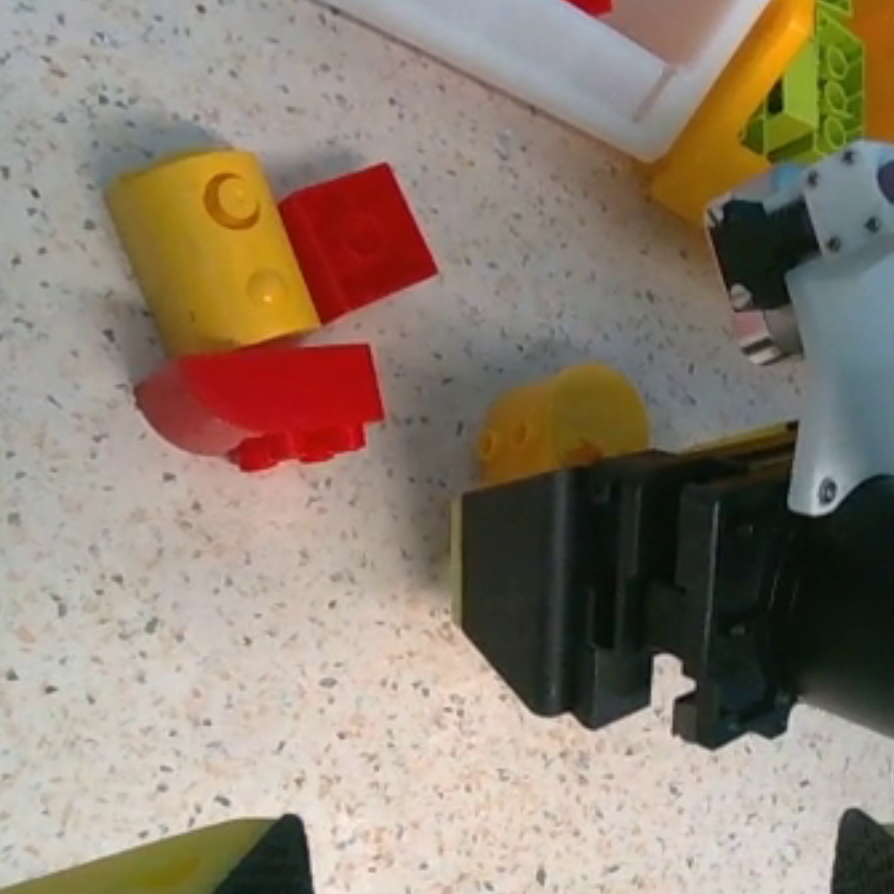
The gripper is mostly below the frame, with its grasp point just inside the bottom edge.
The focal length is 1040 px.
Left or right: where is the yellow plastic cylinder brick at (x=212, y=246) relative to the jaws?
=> Left for the yellow plastic cylinder brick at (x=212, y=246).
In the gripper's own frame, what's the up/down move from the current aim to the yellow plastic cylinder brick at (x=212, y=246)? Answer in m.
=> Just 0.016 metres up.
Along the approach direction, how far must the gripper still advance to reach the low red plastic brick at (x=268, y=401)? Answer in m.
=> The low red plastic brick at (x=268, y=401) is 0.147 metres ahead.
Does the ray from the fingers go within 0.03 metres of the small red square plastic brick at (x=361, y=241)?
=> No.
